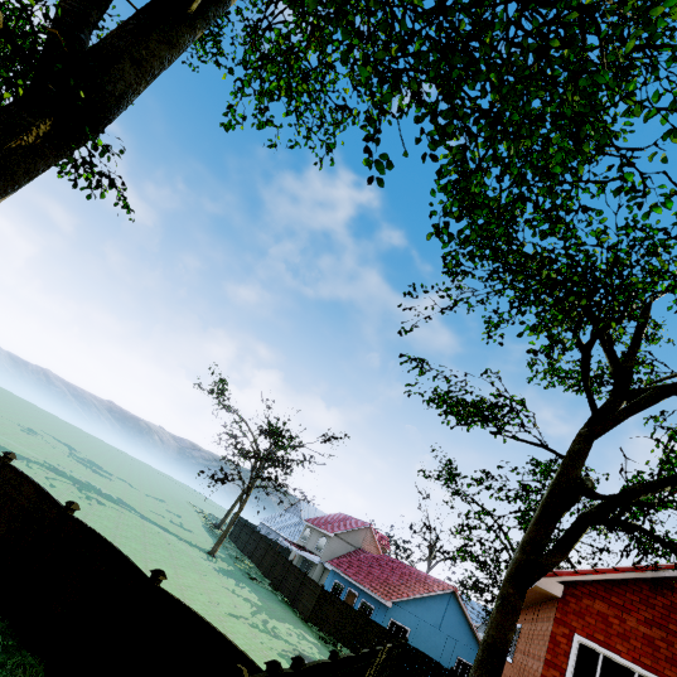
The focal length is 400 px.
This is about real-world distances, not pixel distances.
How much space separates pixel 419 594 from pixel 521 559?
25270mm

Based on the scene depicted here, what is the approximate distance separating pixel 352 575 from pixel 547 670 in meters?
27.2

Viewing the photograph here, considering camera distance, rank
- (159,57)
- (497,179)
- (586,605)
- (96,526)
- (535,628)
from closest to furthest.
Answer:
(159,57), (497,179), (586,605), (535,628), (96,526)

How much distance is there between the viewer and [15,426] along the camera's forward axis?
40899mm

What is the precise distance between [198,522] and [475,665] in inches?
1922

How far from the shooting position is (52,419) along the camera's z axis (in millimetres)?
78559

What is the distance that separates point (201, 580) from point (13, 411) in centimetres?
4645

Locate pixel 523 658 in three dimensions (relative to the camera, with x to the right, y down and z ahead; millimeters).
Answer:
(6025, 10443, 12821)

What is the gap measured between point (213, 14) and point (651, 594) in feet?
52.0

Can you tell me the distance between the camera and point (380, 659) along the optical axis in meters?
17.5

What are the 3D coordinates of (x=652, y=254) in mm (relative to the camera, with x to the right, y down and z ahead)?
(6419, -1705, 8268)

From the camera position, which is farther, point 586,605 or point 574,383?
point 574,383

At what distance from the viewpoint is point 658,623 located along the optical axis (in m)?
9.90

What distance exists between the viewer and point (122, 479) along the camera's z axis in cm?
4915

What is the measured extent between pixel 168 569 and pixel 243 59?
22605 millimetres

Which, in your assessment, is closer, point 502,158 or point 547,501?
point 502,158

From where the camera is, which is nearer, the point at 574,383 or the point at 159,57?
the point at 159,57

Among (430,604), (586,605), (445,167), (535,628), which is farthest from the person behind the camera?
(430,604)

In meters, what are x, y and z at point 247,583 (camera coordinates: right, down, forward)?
(-6.76, 18.29, 29.61)

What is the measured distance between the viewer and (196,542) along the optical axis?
114 feet

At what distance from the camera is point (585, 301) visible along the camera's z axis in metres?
9.68

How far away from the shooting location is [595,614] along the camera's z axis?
10284 mm

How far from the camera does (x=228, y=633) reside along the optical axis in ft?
53.9
